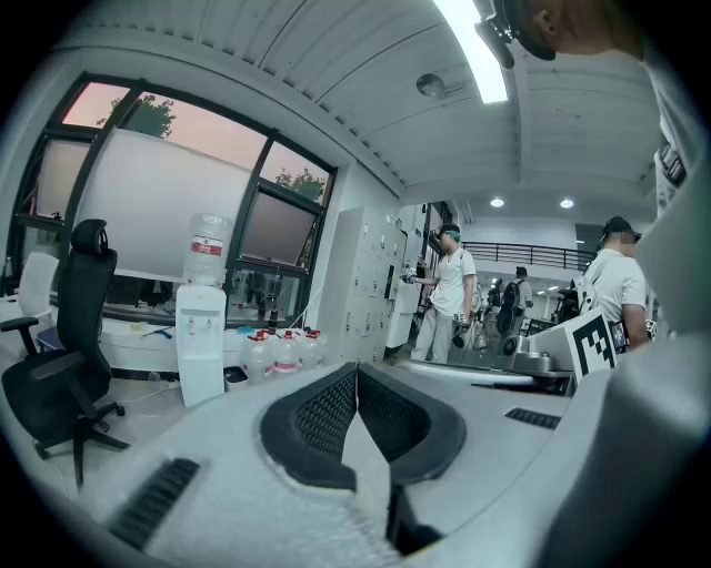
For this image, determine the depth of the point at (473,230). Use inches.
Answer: Depth: 257.7 in.
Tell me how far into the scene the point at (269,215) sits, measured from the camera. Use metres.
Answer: The camera is 1.682 m from the point at (269,215).
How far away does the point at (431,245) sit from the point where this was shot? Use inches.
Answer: I'd estimate 174.0 in.
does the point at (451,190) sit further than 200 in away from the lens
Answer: no
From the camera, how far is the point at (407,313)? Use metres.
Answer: I'd estimate 2.333 m.
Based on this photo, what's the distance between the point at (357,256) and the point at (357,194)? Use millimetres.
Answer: I'd say 1038 mm.
